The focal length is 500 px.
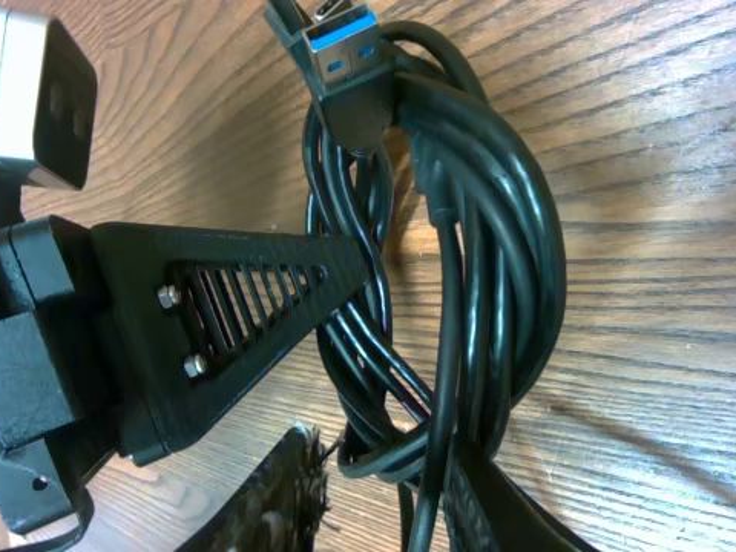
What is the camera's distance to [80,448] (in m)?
0.119

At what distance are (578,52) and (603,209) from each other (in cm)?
4.5

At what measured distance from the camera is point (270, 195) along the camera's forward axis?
0.763 feet

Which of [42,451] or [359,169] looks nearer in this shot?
[42,451]

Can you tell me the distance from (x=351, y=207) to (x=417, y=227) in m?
0.031

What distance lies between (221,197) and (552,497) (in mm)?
202

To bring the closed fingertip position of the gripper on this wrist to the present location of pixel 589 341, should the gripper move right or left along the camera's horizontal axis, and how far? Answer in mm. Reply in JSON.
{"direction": "right", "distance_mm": 65}

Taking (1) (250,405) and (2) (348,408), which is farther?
(1) (250,405)

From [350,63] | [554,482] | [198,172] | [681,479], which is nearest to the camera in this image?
[350,63]

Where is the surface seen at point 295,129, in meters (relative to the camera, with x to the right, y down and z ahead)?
(-0.031, -0.063, 0.214)

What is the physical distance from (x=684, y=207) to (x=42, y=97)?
0.174 metres

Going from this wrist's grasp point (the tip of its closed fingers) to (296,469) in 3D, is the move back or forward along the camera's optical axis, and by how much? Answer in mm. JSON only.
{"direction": "back", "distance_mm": 20}

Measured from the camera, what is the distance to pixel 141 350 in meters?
0.133

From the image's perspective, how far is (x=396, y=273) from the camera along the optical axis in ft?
0.639

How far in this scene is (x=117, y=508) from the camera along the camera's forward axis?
0.451 metres

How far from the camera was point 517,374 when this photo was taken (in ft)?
0.337

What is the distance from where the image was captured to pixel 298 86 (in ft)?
0.683

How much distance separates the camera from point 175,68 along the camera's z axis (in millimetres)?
261

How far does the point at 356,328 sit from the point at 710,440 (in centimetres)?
10.9

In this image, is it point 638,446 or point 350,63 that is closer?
point 350,63

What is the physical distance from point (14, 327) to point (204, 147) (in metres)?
0.168

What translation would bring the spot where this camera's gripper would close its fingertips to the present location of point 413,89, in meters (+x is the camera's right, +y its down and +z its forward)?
(0.005, -0.073, 0.007)

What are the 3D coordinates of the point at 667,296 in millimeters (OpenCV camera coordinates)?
(84, 6, 135)

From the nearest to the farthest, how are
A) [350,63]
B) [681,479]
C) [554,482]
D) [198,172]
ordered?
[350,63]
[681,479]
[554,482]
[198,172]

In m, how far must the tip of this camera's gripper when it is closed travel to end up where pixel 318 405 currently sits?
0.153

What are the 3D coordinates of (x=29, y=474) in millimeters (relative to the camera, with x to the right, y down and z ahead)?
(-71, 42, 107)

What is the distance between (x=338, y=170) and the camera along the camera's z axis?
0.525 ft
